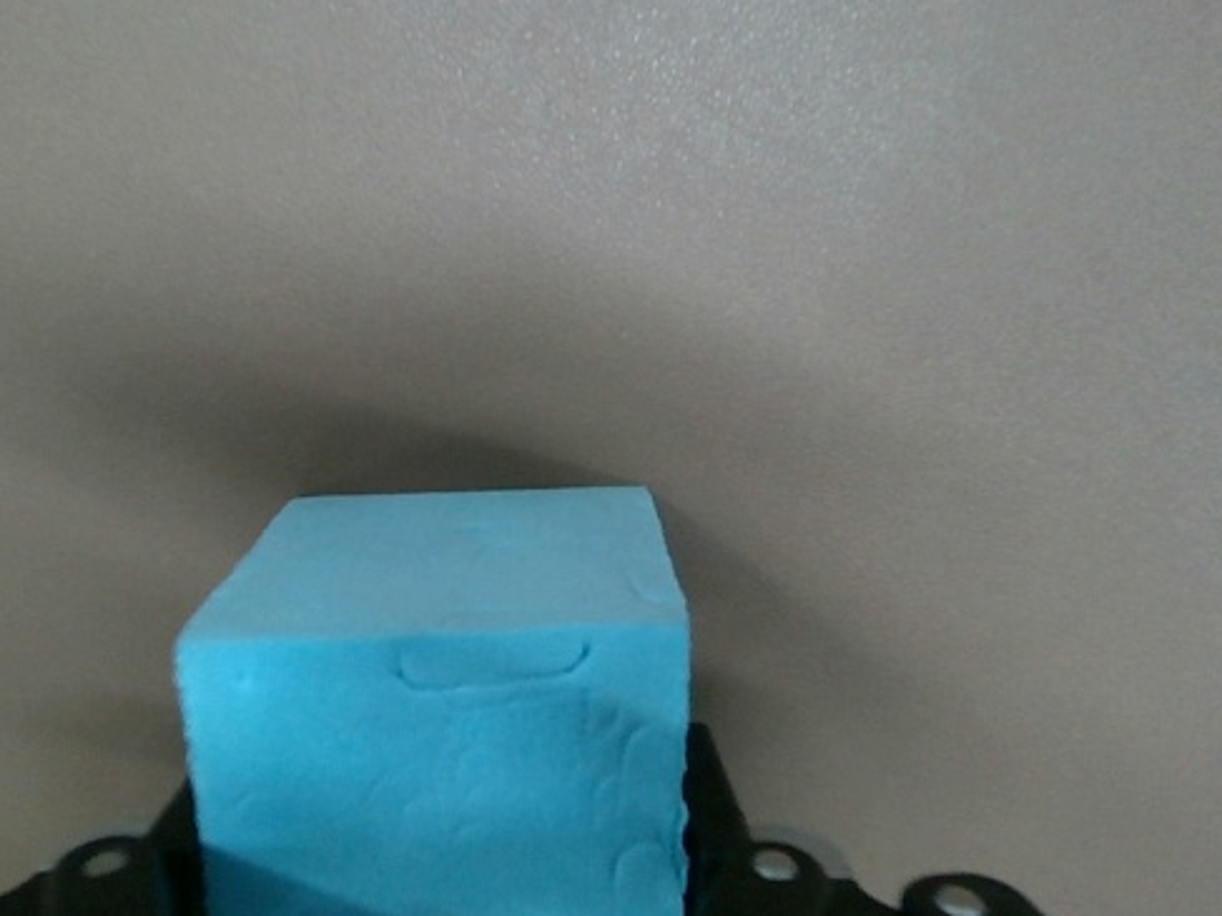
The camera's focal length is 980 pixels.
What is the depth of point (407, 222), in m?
0.156
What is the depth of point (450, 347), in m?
0.160
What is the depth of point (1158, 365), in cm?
15.9
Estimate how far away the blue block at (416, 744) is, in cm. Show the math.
Physical size ≈ 5.8 cm
Edges: (189, 752), (683, 735)
Size in the image = √((683 − 189)² + (752 − 735)²) = 494 px
Depth = focal length × physical size / size in the image = 980 × 5.8 / 494 = 11.5 cm
